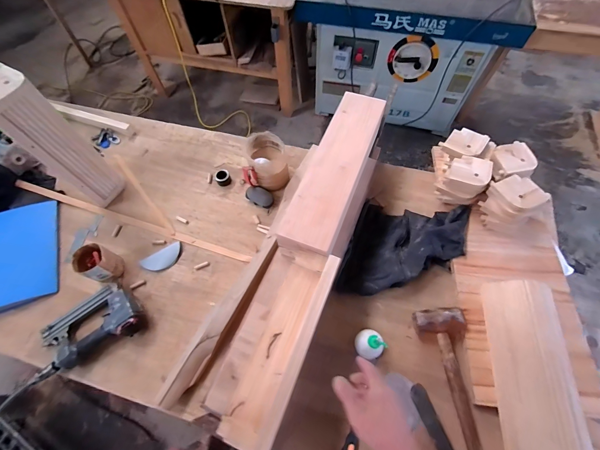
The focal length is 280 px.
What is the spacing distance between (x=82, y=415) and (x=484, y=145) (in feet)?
6.067

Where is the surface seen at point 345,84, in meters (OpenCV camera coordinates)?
(0.275, -0.844, 1.684)

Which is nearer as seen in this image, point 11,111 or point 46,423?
point 11,111

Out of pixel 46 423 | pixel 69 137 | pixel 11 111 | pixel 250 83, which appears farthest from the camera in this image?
pixel 250 83

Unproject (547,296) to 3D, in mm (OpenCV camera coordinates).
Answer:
(532, 154, 601)

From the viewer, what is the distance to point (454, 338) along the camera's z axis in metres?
0.642

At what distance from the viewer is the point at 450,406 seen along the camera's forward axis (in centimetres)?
59.6

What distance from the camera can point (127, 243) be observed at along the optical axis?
789mm

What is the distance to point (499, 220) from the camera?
0.732 metres

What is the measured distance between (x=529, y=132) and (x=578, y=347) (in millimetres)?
1830

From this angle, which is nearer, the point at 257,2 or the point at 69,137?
the point at 69,137

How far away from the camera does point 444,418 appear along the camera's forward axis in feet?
1.938

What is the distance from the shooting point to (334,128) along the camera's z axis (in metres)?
0.738

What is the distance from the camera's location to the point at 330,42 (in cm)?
151.7

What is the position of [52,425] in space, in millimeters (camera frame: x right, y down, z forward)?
(-1048, 850, 1186)

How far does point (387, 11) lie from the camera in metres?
1.320

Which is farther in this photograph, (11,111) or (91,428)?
(91,428)

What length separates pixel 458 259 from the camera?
0.731 meters

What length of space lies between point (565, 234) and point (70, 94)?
3.497m

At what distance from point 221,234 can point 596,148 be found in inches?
94.03

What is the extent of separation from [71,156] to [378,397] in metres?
0.914

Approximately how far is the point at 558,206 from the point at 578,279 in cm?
54.7

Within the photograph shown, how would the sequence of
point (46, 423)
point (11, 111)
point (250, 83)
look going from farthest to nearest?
point (250, 83), point (46, 423), point (11, 111)
